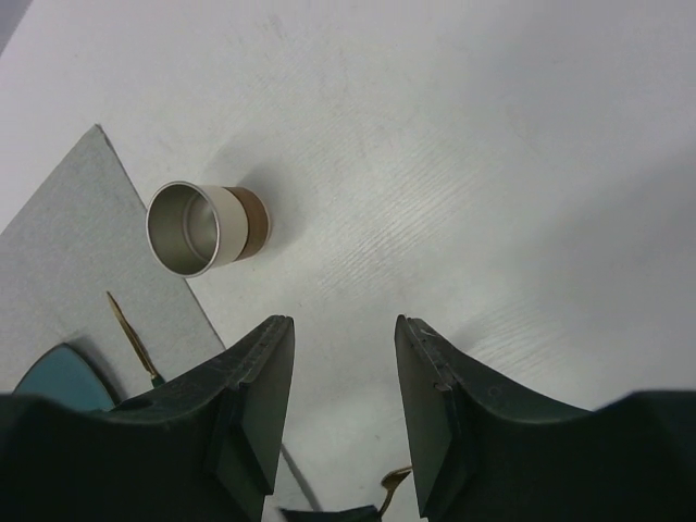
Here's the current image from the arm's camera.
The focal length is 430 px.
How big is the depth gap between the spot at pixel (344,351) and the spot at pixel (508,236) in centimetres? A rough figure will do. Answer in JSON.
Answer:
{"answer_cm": 7}
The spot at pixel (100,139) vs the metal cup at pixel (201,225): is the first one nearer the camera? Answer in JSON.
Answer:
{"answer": false}
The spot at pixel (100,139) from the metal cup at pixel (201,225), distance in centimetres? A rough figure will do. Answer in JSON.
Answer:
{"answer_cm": 19}
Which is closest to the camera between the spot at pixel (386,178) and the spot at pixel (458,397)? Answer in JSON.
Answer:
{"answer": "spot at pixel (458,397)"}
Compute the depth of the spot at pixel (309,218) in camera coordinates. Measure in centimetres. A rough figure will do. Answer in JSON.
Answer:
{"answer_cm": 39}
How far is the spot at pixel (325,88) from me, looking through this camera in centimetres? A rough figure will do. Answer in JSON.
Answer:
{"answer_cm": 36}
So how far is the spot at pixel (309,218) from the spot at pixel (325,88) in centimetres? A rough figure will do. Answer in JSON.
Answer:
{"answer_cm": 11}
